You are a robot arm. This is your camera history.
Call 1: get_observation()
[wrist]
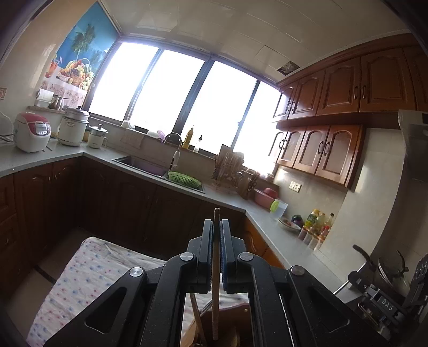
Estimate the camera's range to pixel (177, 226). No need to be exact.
~4 ft

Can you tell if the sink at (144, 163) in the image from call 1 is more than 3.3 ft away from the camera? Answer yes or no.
Yes

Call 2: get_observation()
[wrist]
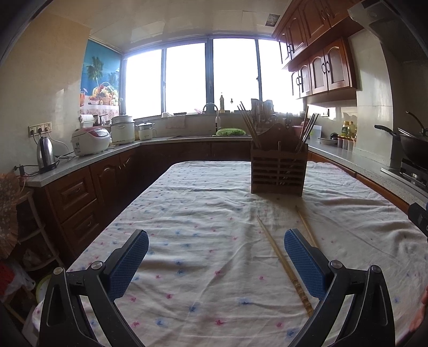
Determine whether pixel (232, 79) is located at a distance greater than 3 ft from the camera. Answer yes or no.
Yes

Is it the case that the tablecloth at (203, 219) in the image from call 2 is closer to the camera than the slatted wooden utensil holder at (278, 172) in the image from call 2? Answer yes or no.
Yes

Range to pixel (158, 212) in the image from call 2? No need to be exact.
~1 ft

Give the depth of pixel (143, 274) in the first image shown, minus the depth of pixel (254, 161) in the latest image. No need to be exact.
-1 ft

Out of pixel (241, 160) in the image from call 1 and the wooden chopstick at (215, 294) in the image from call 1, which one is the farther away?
Pixel (241, 160) in the image from call 1

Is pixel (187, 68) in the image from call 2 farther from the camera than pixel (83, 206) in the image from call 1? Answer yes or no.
Yes

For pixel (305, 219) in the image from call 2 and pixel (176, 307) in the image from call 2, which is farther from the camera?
Pixel (305, 219) in the image from call 2

